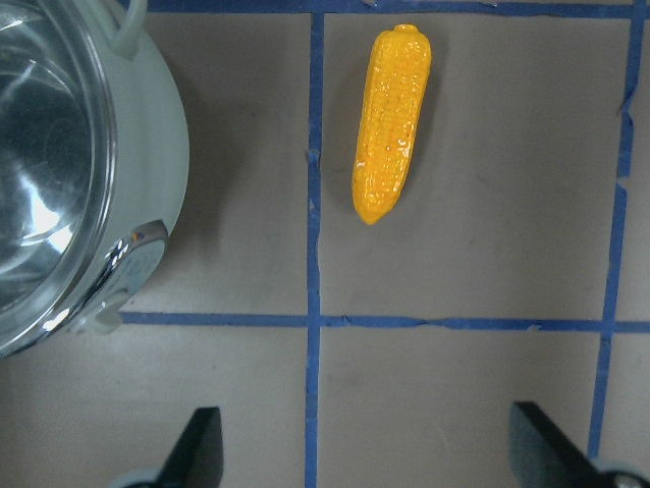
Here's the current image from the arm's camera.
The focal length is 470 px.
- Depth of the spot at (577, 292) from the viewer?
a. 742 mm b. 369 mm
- b
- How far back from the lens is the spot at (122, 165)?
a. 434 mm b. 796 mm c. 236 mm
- c
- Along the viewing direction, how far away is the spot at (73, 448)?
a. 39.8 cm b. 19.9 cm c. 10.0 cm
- a
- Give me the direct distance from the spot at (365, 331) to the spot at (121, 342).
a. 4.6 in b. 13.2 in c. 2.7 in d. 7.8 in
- d
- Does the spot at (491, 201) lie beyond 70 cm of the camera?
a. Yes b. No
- b
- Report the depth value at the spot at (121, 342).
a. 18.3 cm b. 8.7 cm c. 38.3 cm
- c
